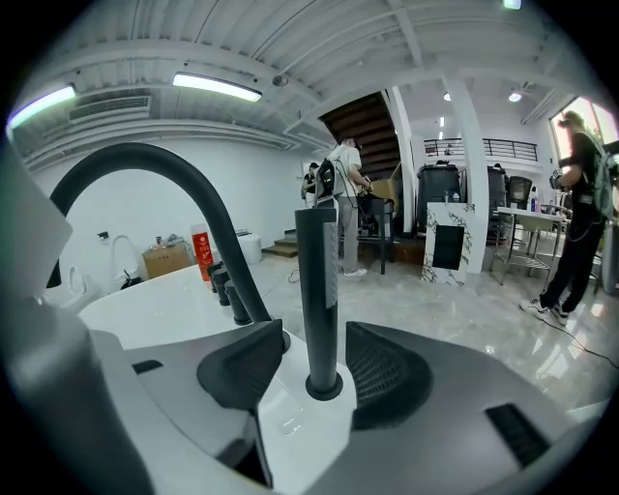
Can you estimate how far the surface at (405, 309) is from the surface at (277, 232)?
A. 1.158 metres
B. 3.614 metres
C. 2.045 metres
B. 3.614 metres
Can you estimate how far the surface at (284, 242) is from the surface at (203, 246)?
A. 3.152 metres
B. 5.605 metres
A. 3.152 metres
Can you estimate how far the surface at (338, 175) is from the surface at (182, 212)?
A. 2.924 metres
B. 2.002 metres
A. 2.924 metres
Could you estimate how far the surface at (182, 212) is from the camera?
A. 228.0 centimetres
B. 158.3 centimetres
A. 228.0 centimetres
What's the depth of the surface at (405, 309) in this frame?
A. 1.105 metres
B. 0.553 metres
A. 1.105 metres
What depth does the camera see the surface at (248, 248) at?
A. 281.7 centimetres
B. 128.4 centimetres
A. 281.7 centimetres
